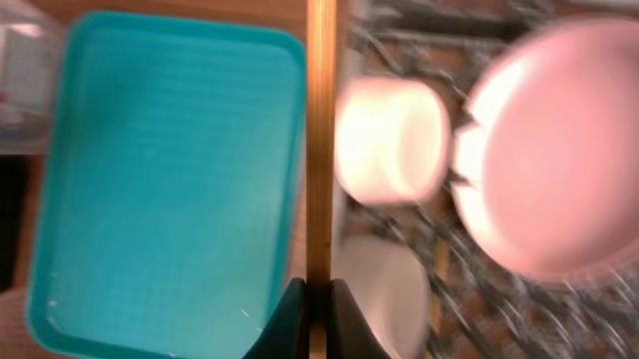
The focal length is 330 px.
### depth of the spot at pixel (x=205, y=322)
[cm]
38.3 centimeters

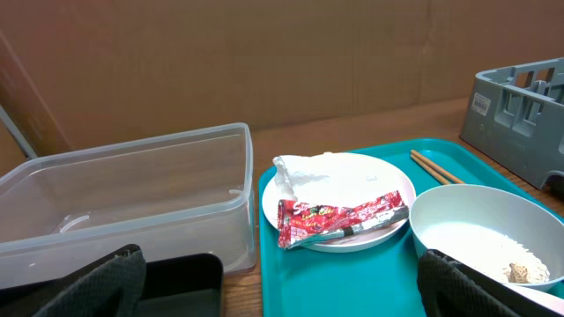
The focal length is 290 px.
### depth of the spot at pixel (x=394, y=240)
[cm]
30.4 centimeters

